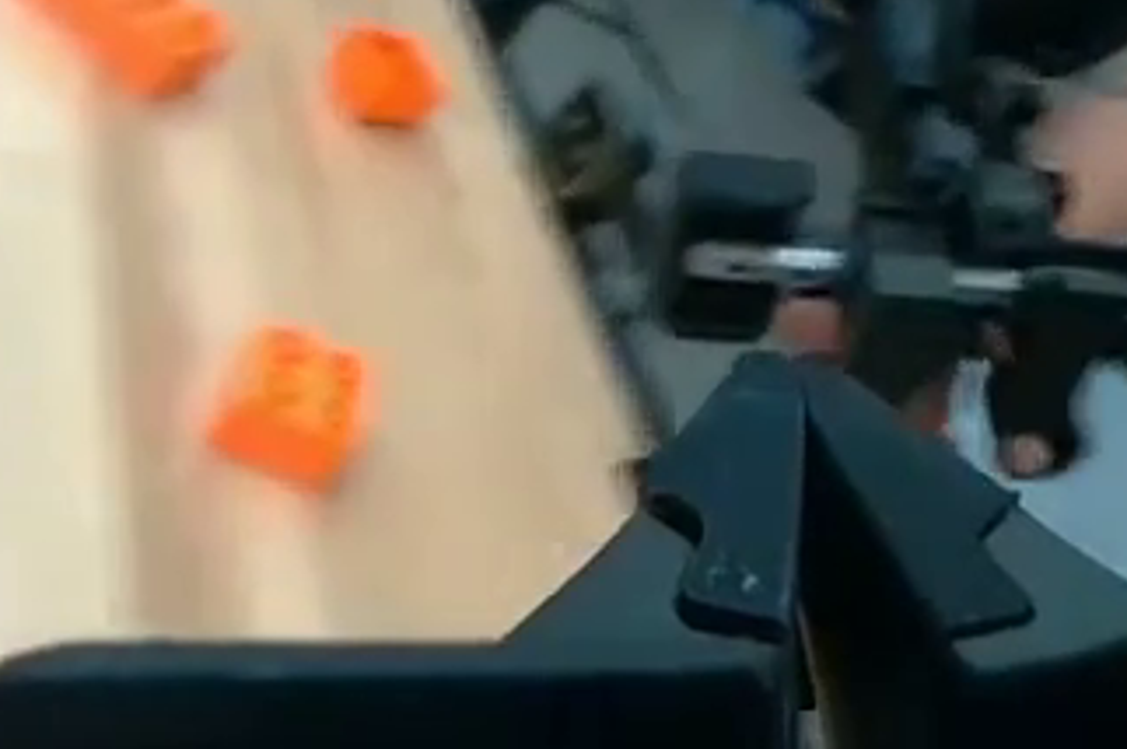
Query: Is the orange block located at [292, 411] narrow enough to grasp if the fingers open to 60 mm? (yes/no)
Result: yes
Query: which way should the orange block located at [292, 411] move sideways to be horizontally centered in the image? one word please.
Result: right
